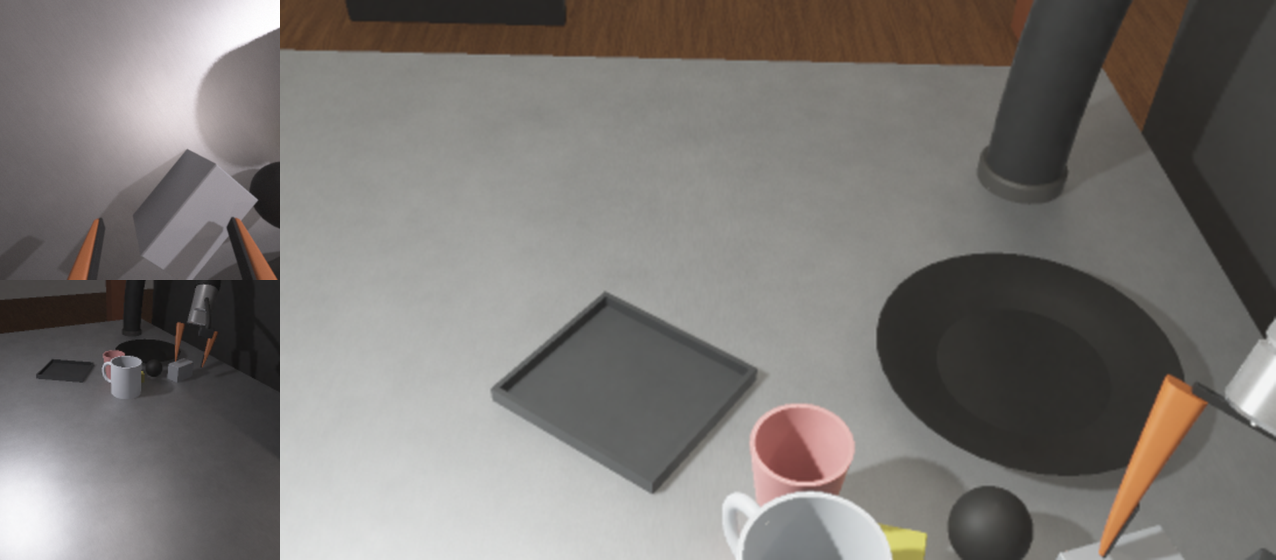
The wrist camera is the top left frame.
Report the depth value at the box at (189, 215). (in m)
Roughly 0.127 metres.
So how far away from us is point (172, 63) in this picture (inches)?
Point (172, 63) sits about 6.4 inches away.
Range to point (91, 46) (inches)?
Around 6.0 inches.
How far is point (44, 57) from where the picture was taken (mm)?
Depth: 150 millimetres.
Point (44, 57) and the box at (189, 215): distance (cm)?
Looks like 15.1 centimetres.
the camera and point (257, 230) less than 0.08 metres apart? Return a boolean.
False
